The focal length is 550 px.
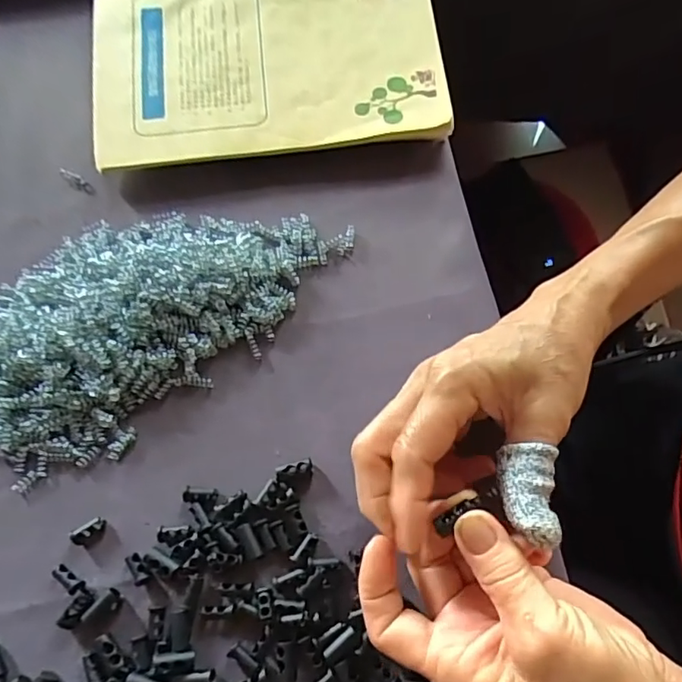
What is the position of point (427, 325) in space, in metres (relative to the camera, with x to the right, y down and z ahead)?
(0.050, -0.007, 0.305)

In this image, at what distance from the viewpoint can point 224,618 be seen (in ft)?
0.839

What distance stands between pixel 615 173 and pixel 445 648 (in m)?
0.721

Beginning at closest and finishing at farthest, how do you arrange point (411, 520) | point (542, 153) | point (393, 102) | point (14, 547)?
point (411, 520) < point (14, 547) < point (393, 102) < point (542, 153)

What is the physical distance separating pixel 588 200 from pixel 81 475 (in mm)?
717

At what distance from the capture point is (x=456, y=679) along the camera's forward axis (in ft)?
0.626

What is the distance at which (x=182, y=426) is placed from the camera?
301 millimetres

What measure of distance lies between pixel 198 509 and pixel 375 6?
0.324 metres

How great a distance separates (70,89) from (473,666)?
15.76 inches

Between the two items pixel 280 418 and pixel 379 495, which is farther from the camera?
pixel 280 418

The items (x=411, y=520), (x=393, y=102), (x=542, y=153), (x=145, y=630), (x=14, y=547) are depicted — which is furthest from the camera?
(x=542, y=153)

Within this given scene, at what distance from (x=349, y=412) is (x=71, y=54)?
0.295 m

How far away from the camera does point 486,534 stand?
8.01 inches

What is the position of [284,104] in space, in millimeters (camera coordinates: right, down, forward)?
(-30, -136, 357)

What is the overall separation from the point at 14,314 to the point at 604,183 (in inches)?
28.13

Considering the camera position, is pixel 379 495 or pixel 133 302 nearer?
pixel 379 495

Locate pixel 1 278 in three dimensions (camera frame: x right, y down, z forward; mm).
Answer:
(-191, -32, 351)

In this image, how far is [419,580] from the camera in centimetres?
22.6

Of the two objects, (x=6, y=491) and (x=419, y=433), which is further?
(x=6, y=491)

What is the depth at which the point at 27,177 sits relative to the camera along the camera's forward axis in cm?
37.4

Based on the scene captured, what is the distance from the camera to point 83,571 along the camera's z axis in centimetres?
27.5

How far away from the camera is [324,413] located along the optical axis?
0.295 metres

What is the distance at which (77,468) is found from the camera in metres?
0.298
